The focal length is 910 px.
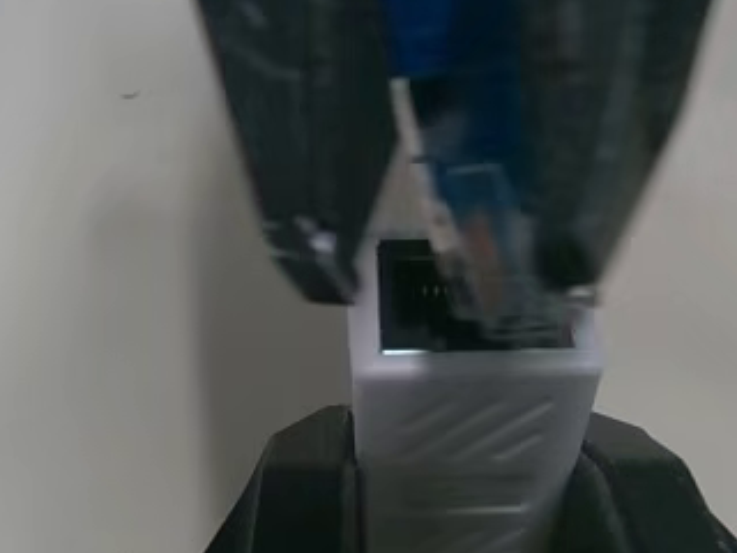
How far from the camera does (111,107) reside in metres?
0.187

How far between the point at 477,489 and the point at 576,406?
0.013 meters

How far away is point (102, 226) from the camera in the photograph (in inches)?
6.23

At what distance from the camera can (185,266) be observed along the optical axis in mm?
148

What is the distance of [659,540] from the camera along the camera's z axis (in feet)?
0.221

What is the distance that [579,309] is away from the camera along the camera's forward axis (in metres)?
0.074

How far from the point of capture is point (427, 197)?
67 mm

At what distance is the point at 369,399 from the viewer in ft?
0.242

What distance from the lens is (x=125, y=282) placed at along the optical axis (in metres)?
0.147

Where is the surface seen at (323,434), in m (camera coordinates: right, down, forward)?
(-0.004, 0.015, 0.083)

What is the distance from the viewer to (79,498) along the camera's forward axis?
11.5 cm

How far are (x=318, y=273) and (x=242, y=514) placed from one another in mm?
21

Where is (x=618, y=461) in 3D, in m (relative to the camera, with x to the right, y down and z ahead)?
(0.022, 0.016, 0.077)

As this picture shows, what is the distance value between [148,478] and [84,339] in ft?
0.102

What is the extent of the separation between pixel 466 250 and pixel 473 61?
1.3 cm

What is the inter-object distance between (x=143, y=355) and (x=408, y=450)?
0.067 m

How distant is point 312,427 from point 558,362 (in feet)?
0.082

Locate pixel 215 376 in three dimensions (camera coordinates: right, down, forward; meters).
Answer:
(-0.022, 0.014, 0.128)
